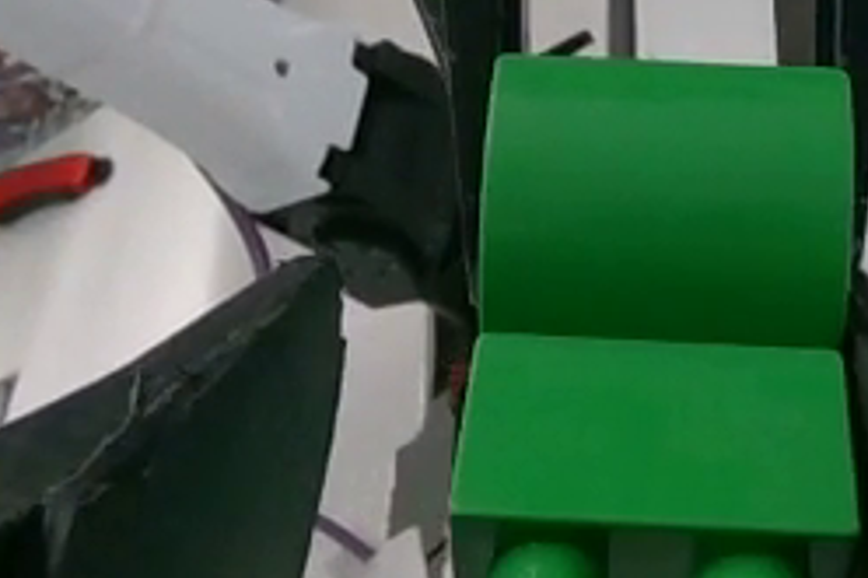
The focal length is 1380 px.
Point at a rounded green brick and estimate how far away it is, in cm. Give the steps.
Position in the image: (666, 201)
Endpoints: (483, 193), (853, 210)
Apparent size = sqrt((853 - 483)^2 + (210 - 193)^2) = 370 px
Physical size ≈ 3.2 cm
Depth = focal length * physical size / apparent size = 1380 * 3.2 / 370 = 11.9 cm
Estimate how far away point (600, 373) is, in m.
0.116
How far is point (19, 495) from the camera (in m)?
0.082
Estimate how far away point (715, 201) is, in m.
0.119
